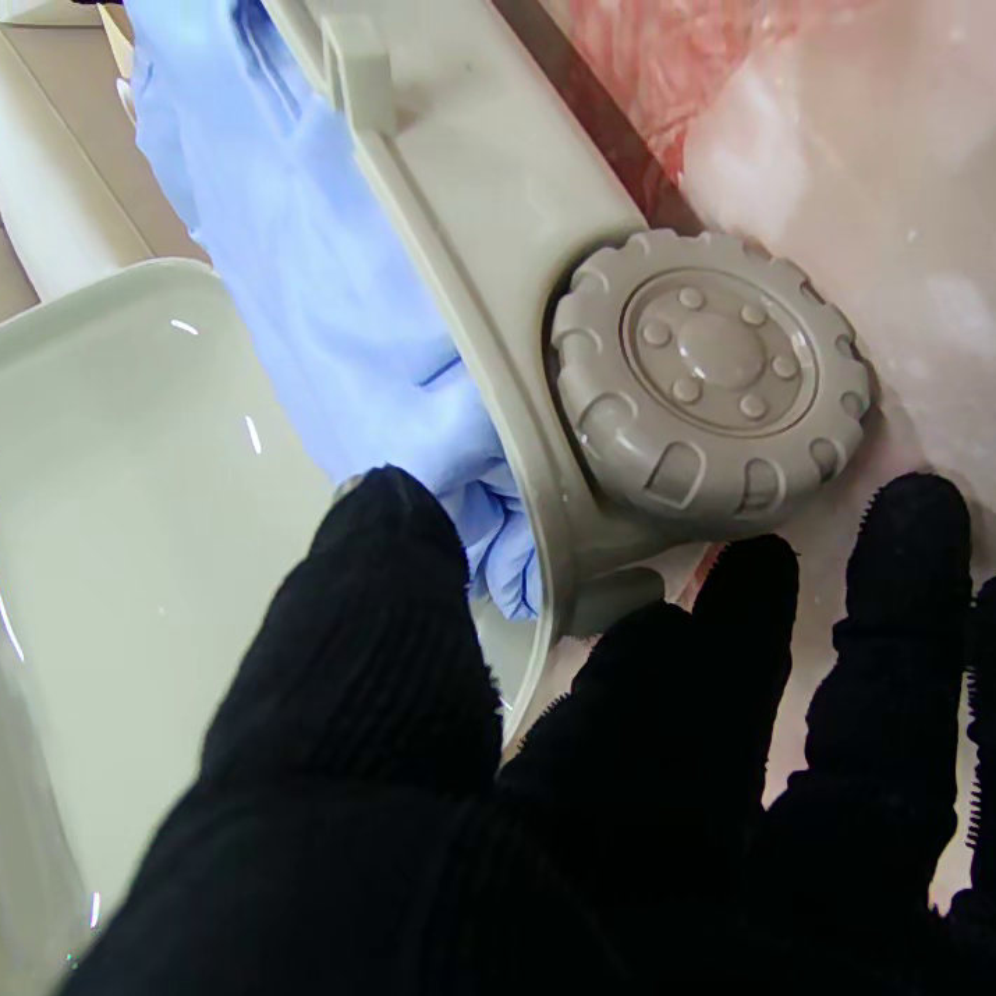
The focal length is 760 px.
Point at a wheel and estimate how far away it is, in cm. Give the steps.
Pixel: (711, 374)
Opposite edges: (552, 329), (863, 433)
Size in the image = √((863 - 552)² + (433 - 329)²) = 328 px
True size ≈ 5.5 cm
Distance from the camera = focal length × true size / size in the image = 760 × 5.5 / 328 = 12.7 cm
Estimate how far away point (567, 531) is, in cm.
12.3
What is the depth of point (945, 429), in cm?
13.2
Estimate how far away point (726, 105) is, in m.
0.145
